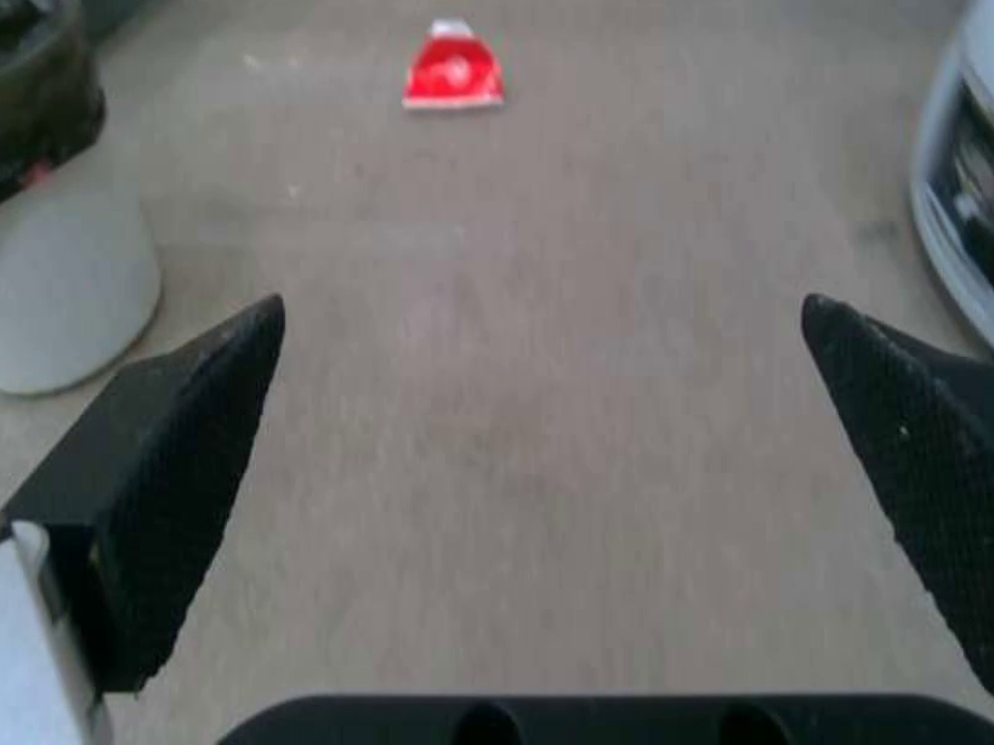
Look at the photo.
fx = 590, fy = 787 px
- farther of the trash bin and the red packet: red packet
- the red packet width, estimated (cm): 14.4
